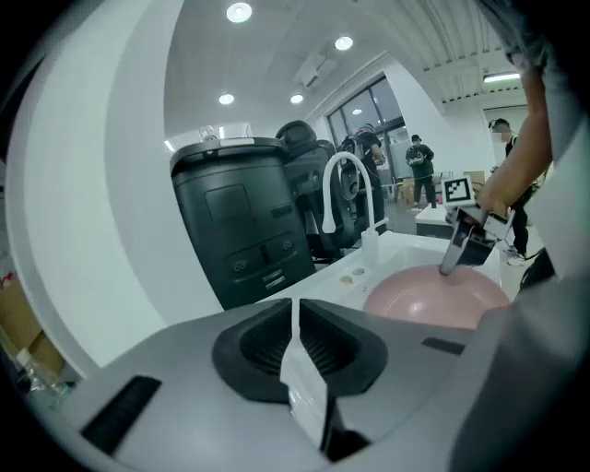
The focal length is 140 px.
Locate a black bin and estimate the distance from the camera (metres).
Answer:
(239,217), 0.524 metres

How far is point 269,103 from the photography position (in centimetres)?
423.2

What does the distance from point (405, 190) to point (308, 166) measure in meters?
4.16

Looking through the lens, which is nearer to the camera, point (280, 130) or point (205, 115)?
point (280, 130)

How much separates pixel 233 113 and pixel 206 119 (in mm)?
1006

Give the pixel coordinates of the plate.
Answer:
(433, 296)

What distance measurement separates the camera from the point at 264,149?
53.3 cm

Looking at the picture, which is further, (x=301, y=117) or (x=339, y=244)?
(x=301, y=117)

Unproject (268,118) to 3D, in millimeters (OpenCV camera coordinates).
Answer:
(-1134, -4987, 5053)

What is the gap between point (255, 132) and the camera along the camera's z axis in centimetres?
512.5

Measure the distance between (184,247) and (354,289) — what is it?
465 mm

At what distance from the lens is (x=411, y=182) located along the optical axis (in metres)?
3.12

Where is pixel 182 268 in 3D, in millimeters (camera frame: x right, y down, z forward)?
(-269, 89, 274)

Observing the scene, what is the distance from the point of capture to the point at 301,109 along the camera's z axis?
16.650 feet

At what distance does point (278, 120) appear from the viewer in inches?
211.21

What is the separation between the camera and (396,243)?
19.88 inches

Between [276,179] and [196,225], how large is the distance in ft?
1.28

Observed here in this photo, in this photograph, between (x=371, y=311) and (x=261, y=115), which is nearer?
(x=371, y=311)

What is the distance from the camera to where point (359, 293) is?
375mm
